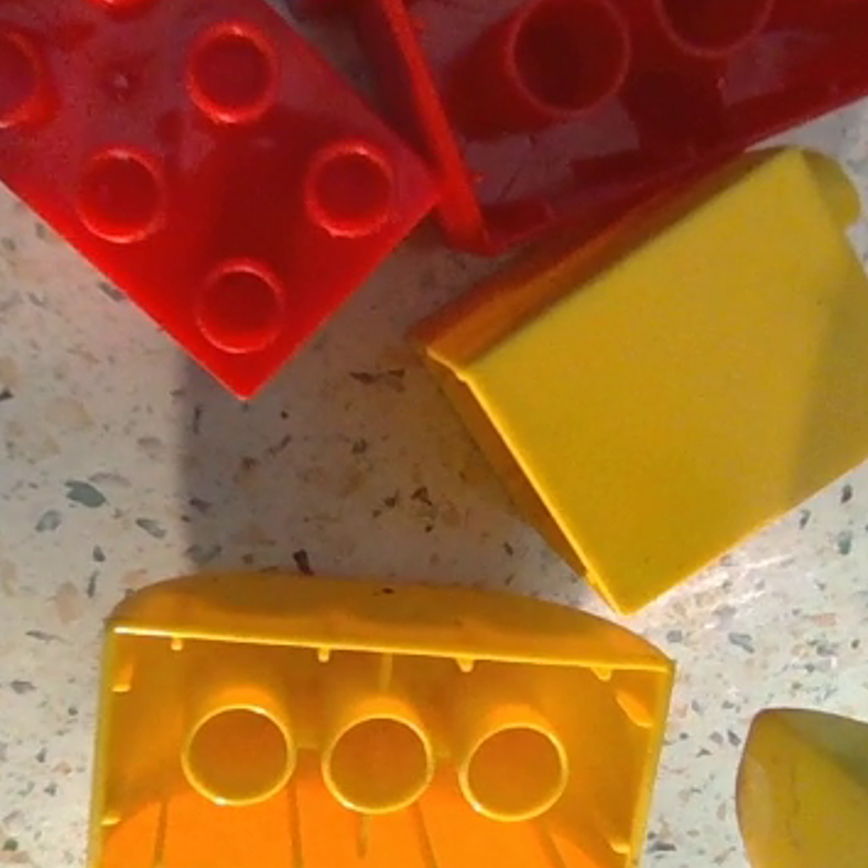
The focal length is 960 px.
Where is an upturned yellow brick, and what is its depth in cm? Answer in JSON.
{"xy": [376, 741], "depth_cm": 11.0}
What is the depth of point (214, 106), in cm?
9.2
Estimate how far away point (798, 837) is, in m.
0.08
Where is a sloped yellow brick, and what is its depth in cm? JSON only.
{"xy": [682, 373], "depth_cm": 9.2}
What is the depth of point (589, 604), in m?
0.13
